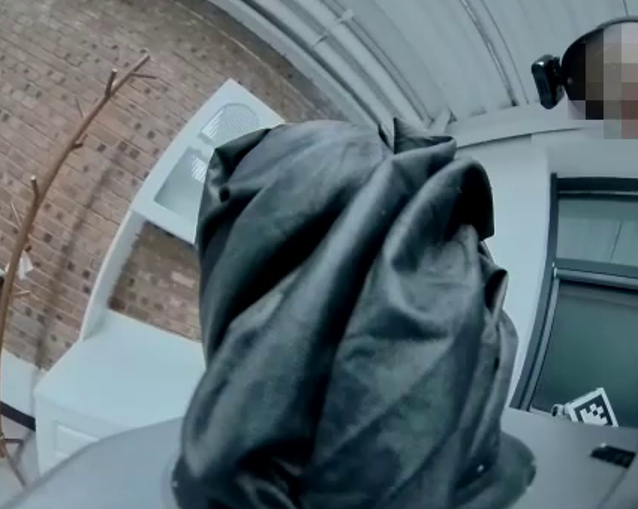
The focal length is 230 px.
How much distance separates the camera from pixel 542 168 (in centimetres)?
87.6

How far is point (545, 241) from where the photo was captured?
2.666 ft

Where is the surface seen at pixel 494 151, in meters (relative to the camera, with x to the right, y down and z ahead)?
(1.154, -0.738, 1.207)

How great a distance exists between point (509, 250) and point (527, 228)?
0.15 m

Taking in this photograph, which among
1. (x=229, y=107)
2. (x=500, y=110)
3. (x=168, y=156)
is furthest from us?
(x=500, y=110)

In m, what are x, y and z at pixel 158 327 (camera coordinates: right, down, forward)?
(-0.805, 0.334, 0.985)

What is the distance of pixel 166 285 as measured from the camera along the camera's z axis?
1.02 m

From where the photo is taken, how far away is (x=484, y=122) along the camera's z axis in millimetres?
1235

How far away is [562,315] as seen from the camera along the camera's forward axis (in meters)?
0.74

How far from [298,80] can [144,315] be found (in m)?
1.62

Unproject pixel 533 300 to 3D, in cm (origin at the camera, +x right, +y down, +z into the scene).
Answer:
(89.1, 17.1, 68.0)

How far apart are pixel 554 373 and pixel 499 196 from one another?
1.02 m

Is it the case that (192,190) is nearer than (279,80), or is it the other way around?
(192,190)

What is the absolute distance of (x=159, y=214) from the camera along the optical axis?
737 mm

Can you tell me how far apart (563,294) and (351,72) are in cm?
174.3

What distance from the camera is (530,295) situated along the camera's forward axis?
27.52 inches

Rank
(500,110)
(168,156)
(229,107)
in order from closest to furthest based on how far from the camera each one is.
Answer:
(168,156) → (229,107) → (500,110)

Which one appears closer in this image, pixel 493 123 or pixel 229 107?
pixel 229 107

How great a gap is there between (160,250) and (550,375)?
202.9 cm

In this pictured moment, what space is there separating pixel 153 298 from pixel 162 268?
0.15 m

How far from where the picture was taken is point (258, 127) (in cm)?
90.9

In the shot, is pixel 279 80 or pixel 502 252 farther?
pixel 279 80

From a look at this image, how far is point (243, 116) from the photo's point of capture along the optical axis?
87.6 centimetres
